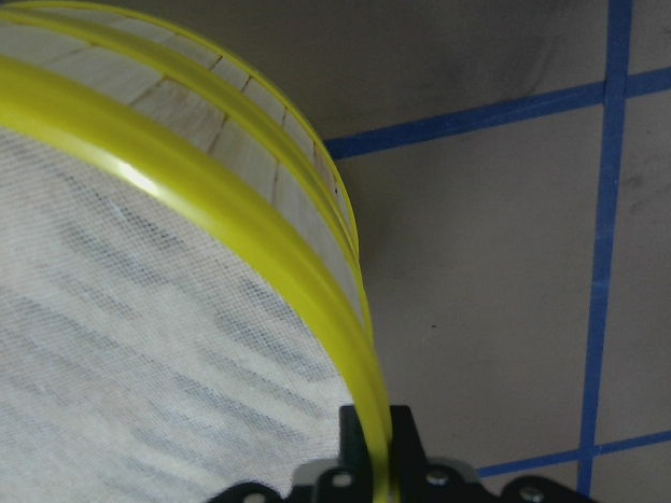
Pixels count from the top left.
Query: please estimate depth for the spot at pixel [592, 211]
[A] 24 centimetres [B] 48 centimetres
Result: A
Query: Which of these two is further from the camera: the spot at pixel [601, 37], the spot at pixel [376, 304]?
[A] the spot at pixel [376, 304] [B] the spot at pixel [601, 37]
Result: A
Query: Would the spot at pixel [647, 58] be more than 10 centimetres from the camera in this shot?
[A] Yes [B] No
Result: A
Query: Camera-to-spot at pixel [255, 269] range?
[A] 11 centimetres [B] 24 centimetres [C] 16 centimetres
Result: A
Query: I need to know: is the spot at pixel [249, 193] nearer the camera than the spot at pixel [50, 424] is?
[A] No [B] Yes
Result: B
Query: What's the as-the-crow-flies distance from the spot at pixel [601, 37] to the spot at pixel [376, 304]?
[A] 32 centimetres [B] 16 centimetres [C] 8 centimetres [D] 4 centimetres
Result: B
